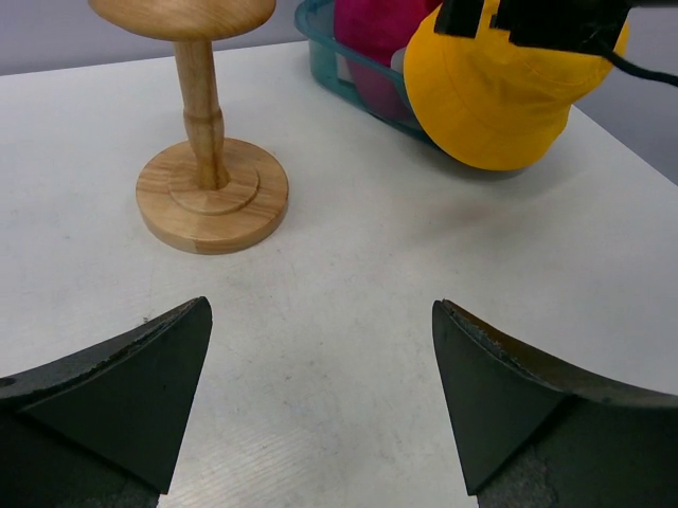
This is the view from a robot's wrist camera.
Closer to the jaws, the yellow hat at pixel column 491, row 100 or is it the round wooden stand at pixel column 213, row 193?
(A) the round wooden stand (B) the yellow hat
A

